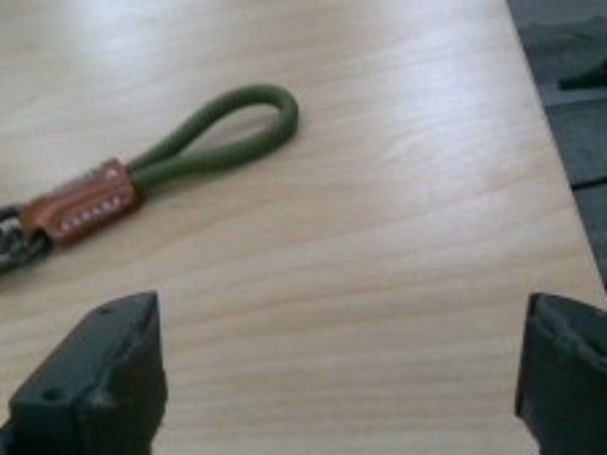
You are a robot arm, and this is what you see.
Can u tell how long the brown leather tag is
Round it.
4 centimetres
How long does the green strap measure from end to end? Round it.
7 centimetres
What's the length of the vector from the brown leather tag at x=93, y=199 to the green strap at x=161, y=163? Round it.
3 centimetres
